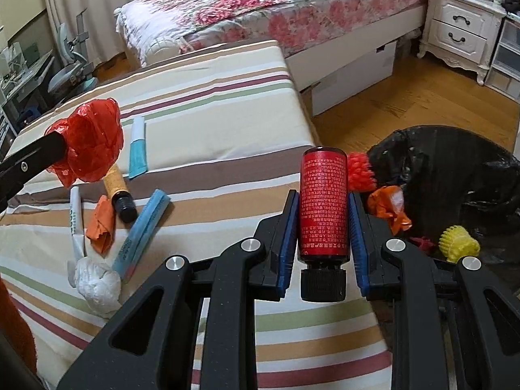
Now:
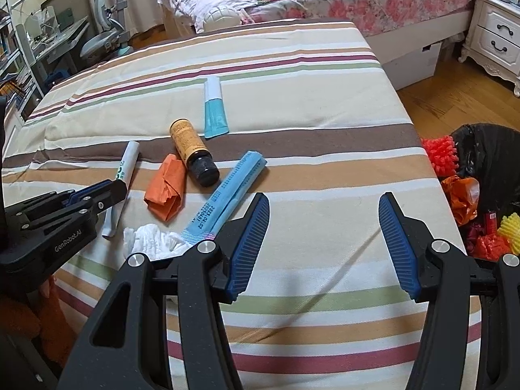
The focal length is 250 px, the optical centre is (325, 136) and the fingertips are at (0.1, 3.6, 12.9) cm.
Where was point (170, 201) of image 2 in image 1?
[102, 237]
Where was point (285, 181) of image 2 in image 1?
[187, 214]
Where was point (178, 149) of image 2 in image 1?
[107, 191]
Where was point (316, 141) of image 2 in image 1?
[215, 174]
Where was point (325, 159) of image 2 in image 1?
[220, 192]
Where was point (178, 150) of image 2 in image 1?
[107, 192]
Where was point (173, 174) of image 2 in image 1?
[103, 214]
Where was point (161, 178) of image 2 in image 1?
[94, 218]
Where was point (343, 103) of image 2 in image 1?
[246, 131]
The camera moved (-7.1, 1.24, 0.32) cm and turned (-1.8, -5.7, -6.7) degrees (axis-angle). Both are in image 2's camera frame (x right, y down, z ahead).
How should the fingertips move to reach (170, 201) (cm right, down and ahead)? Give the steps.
Match in image 1: (102, 237)
Lens distortion: too large to triangulate
Depth by eye ≈ 15.4 cm
Right of the camera ≈ -11.4 cm
Down from the camera ≈ 4.8 cm
From the fingertips = (right, down, depth) - fingertips = (-11.4, 4.8, 15.4) - (0.1, 3.6, 12.9) = (-11.5, 1.2, 2.5) cm
Between the fingers? no
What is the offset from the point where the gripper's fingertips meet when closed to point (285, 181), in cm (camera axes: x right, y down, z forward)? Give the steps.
Match in image 1: (187, 214)
Lens distortion: too large to triangulate
Depth by eye ≈ 18.1 cm
Right of the camera = (x - centre x) * depth / focal length = (285 - 325) * 18.1 / 250 = -2.9 cm
Down from the camera = (y - centre y) * depth / focal length = (181 - 136) * 18.1 / 250 = 3.3 cm
From the fingertips = (right, down, depth) - fingertips = (-2.9, 3.3, 18.1) - (0.1, 3.6, 12.9) = (-3.0, -0.3, 5.2) cm
Between the fingers? no
